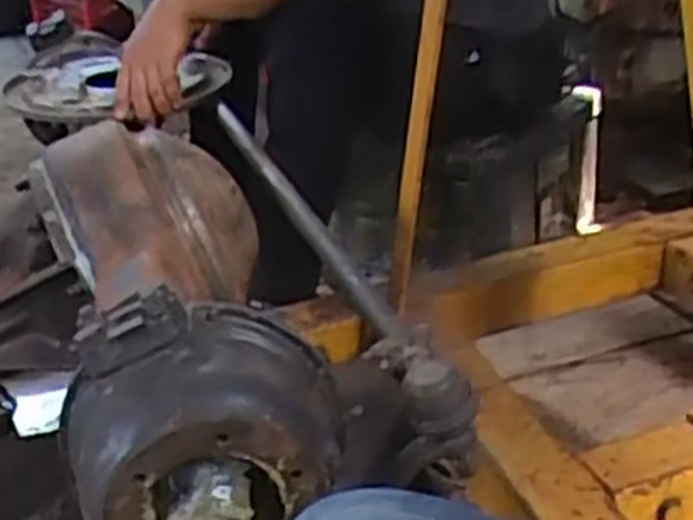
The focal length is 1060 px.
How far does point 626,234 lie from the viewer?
132.1cm

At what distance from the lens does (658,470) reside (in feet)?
3.004

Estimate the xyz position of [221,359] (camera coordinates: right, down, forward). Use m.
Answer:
(-0.080, 0.063, 0.668)

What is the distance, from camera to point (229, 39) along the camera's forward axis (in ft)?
4.907

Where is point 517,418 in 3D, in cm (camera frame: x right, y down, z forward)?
(16.2, 15.1, 100.3)

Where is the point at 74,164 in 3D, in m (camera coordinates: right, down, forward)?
(-0.243, -0.085, 0.944)

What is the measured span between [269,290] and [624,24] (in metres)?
0.704

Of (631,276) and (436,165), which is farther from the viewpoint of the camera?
(436,165)

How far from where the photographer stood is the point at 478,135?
151.3 cm

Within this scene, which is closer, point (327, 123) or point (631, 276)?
point (631, 276)

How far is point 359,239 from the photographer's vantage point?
5.466ft

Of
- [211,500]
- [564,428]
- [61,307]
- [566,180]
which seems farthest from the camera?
[566,180]

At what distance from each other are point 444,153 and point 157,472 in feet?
3.057

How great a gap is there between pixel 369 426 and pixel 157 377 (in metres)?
0.460

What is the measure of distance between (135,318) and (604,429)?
782mm

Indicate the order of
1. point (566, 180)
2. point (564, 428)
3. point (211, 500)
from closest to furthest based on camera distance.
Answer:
point (211, 500) < point (564, 428) < point (566, 180)

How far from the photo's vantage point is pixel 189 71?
1420mm

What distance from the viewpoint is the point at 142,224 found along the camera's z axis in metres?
0.912

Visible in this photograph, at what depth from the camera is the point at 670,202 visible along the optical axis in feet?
6.203

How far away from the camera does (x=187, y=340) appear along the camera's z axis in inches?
25.97

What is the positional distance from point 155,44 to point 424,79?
34.0cm

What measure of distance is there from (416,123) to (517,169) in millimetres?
521

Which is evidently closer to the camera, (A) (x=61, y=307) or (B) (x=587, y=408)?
(A) (x=61, y=307)
